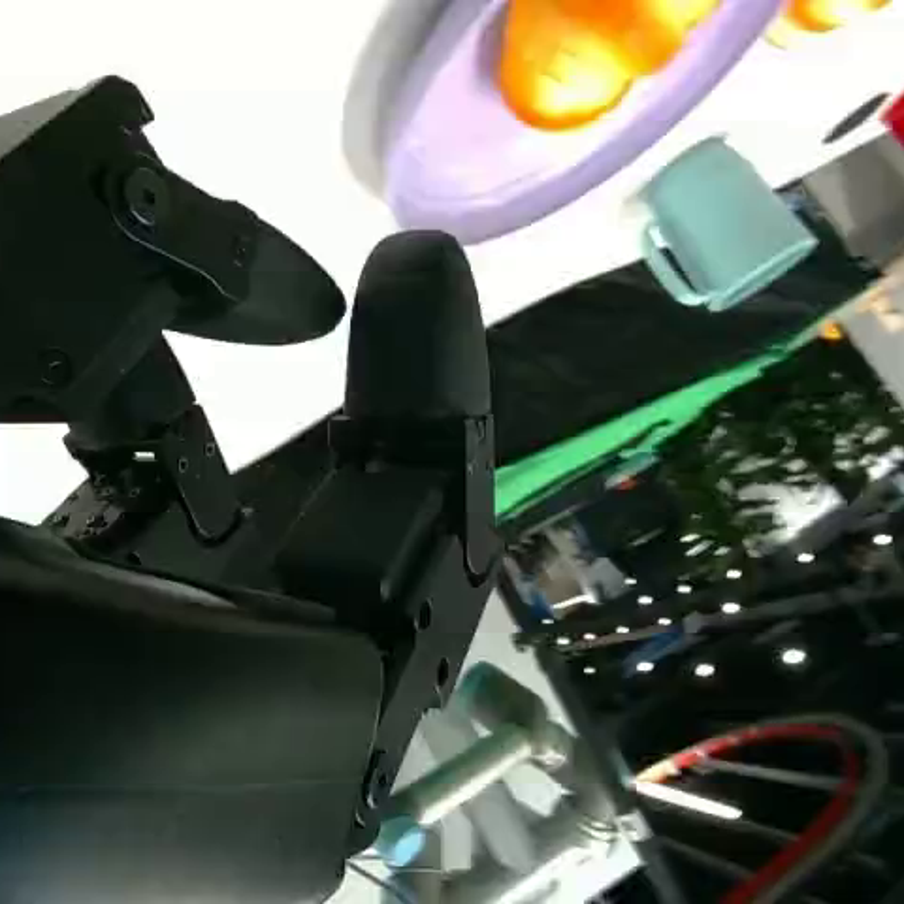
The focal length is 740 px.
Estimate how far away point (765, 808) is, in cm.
364.4
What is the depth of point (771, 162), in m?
0.618
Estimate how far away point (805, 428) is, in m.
3.944
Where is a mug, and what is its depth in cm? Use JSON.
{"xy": [731, 236], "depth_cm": 47.5}
